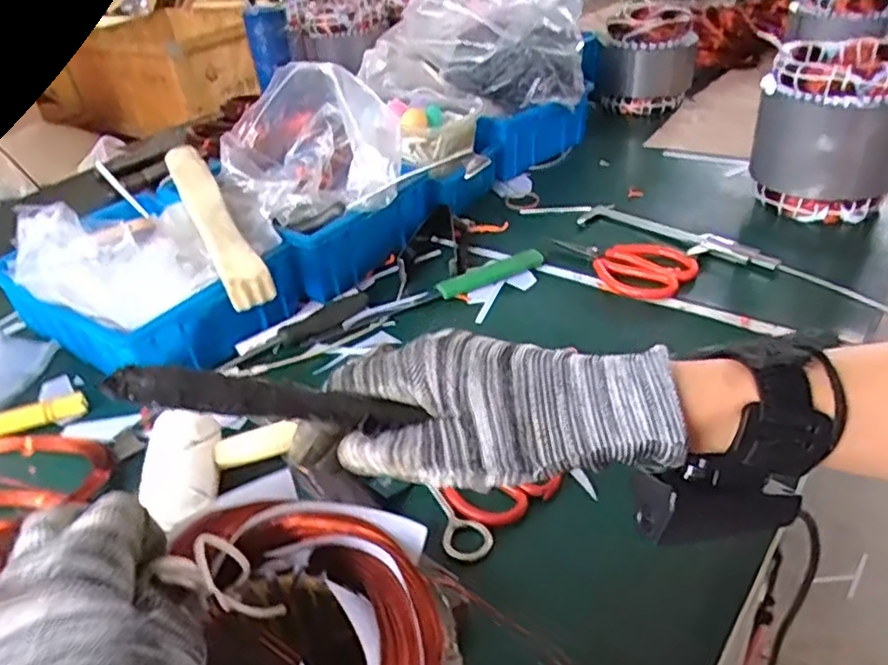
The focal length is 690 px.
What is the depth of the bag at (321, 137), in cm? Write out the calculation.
Edge pixels: (219, 146), (400, 146)
Actual size ≈ 20.7 cm
Apparent size = 400 − 219 = 181 px
Depth = focal length × actual size ÷ apparent size = 690 × 20.7 ÷ 181 = 78.9 cm
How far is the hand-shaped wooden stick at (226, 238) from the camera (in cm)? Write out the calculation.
Edge pixels: (181, 145), (259, 305)
Actual size ≈ 18.4 cm
Apparent size = √((259 − 181)² + (305 − 145)²) = 178 px
Depth = focal length × actual size ÷ apparent size = 690 × 18.4 ÷ 178 = 71.3 cm
